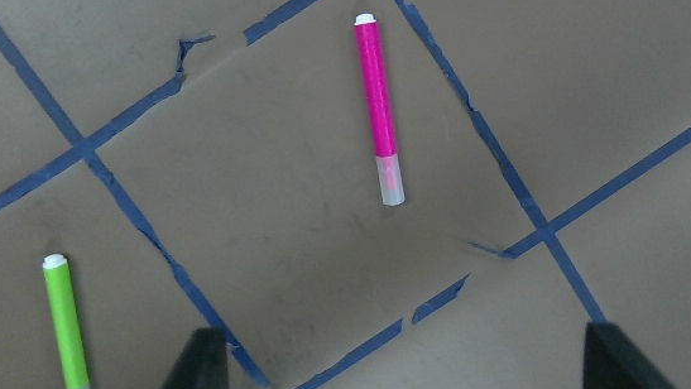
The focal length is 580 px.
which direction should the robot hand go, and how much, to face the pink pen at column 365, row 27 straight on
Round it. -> 1 cm to the left, then 10 cm up
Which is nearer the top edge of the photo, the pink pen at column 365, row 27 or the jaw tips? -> the pink pen at column 365, row 27
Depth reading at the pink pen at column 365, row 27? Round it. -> 39 cm
